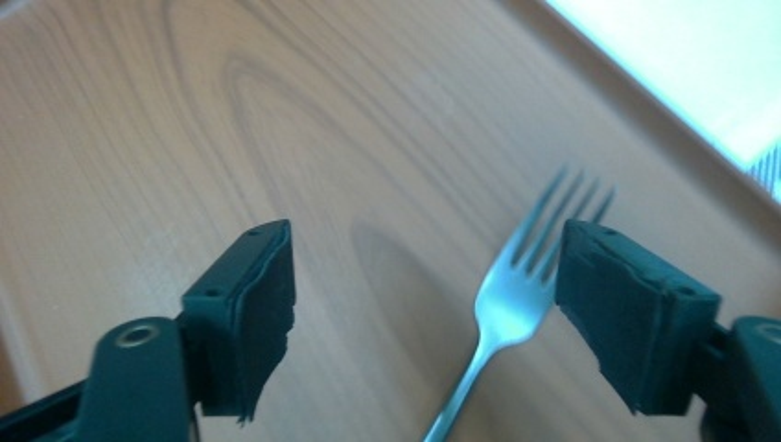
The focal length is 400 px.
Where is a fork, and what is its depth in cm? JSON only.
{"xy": [512, 301], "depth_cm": 14.5}
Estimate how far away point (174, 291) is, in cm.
16.1
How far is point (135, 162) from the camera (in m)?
0.181
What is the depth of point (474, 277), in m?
0.149
